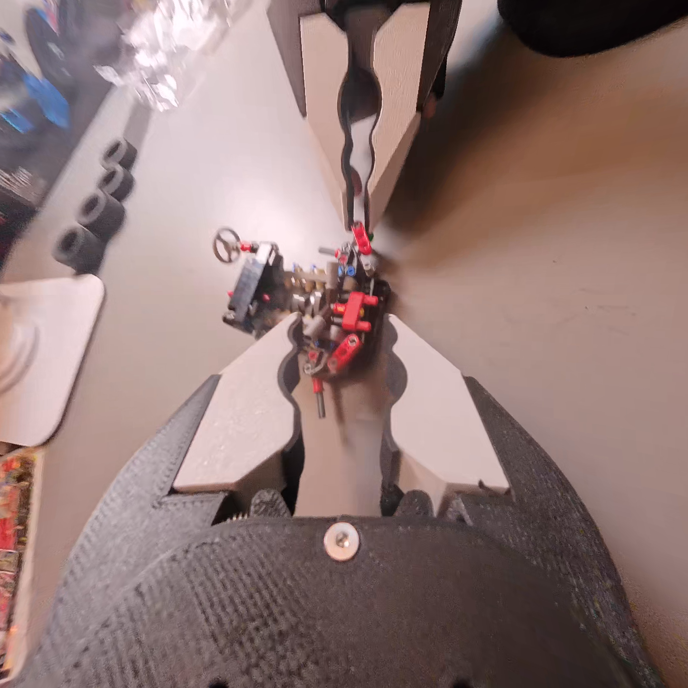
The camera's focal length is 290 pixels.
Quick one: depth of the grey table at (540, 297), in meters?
About 0.162 meters

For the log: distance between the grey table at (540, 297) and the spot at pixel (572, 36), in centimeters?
About 18.4 centimeters

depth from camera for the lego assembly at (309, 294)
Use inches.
About 7.0 inches

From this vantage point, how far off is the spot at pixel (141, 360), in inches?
About 9.7 inches

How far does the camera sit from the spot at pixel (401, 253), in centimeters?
About 19.8 centimeters

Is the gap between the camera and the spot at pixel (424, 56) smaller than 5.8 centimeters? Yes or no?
No

